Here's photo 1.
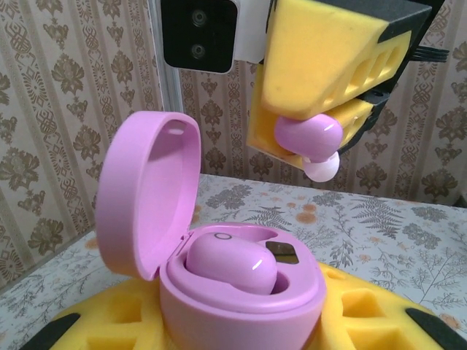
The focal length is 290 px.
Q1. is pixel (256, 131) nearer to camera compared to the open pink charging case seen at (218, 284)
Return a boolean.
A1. false

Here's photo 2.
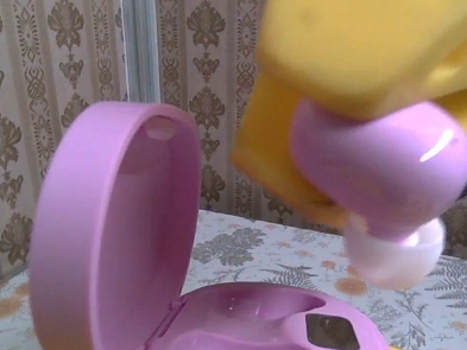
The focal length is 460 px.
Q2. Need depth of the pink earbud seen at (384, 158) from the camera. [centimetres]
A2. 4.8

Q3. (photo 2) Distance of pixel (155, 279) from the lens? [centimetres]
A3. 9.1

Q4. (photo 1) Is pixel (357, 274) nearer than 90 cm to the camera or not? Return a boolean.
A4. true

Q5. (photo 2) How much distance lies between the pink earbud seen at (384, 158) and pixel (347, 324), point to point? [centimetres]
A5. 4.1

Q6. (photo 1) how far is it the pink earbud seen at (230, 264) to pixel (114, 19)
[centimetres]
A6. 70.6

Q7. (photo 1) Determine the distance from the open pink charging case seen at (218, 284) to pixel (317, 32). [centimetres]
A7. 7.4

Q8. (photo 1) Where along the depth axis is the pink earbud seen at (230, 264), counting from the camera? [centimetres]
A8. 6.6

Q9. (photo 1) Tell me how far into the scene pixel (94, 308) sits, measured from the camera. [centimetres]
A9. 6.7

